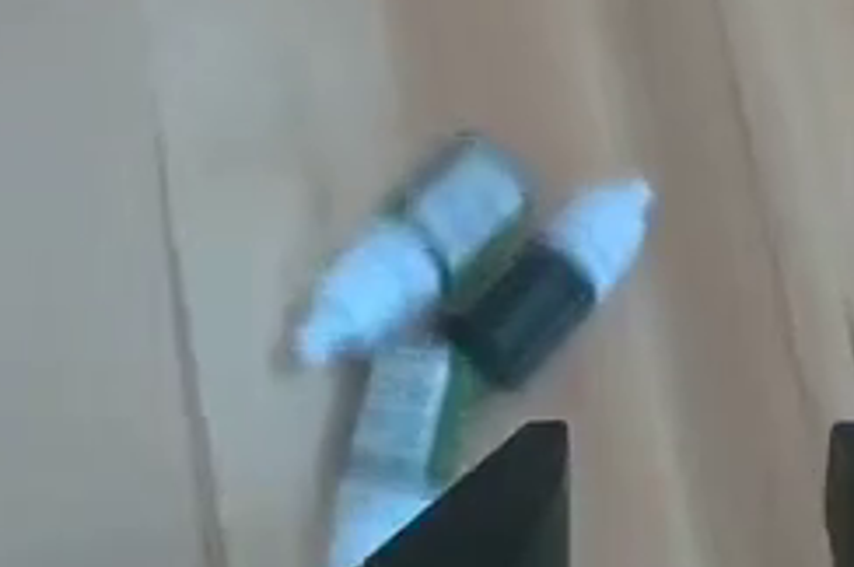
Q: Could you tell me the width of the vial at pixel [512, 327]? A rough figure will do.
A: 16 millimetres
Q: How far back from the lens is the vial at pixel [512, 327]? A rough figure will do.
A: 198 millimetres
